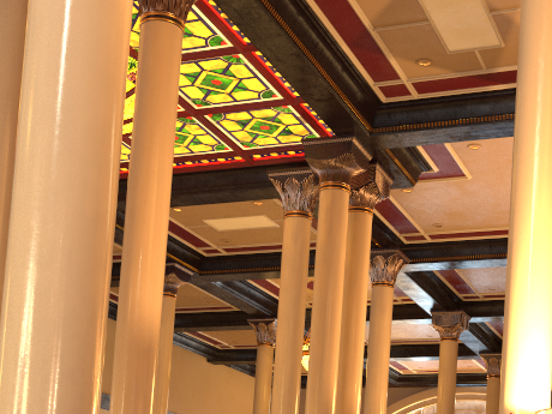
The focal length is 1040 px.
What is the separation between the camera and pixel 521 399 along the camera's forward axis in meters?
6.94

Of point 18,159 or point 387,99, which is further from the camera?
point 387,99

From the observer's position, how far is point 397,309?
69.6 feet

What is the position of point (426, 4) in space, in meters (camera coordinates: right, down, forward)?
(1.37, -1.82, 10.41)

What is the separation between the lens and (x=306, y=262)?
534 inches

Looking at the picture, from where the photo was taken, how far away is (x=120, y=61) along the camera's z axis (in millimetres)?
3889

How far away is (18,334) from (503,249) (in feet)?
45.9

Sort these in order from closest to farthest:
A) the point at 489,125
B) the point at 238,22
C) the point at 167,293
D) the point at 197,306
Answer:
the point at 238,22 < the point at 489,125 < the point at 167,293 < the point at 197,306

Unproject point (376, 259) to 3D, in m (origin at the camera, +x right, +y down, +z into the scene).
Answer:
(1.56, 0.81, 16.67)

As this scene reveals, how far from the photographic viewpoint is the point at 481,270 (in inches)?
730

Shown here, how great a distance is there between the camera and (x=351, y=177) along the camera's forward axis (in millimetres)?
12778

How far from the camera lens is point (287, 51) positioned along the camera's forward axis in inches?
426

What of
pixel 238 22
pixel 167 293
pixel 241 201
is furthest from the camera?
pixel 167 293

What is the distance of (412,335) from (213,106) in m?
12.4

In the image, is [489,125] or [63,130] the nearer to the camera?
[63,130]

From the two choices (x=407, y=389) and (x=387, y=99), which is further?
(x=407, y=389)

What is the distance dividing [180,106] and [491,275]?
8087mm

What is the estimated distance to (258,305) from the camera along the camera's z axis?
2102cm

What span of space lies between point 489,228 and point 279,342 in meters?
4.69

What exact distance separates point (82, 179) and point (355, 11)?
7308 millimetres

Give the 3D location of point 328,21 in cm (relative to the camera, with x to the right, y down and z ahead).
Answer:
(48, -173, 1085)

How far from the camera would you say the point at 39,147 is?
3683 millimetres

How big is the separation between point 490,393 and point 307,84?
1394cm
